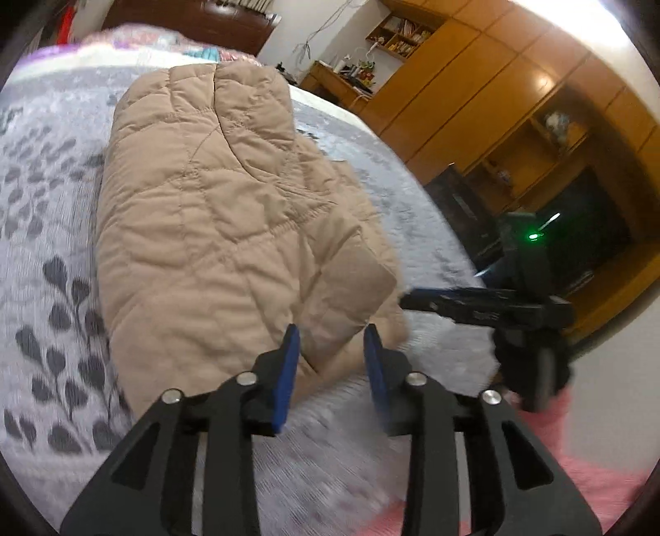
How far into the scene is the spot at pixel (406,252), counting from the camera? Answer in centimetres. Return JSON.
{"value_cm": 43.4}
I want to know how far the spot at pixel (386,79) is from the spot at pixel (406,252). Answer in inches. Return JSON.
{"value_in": 114.6}
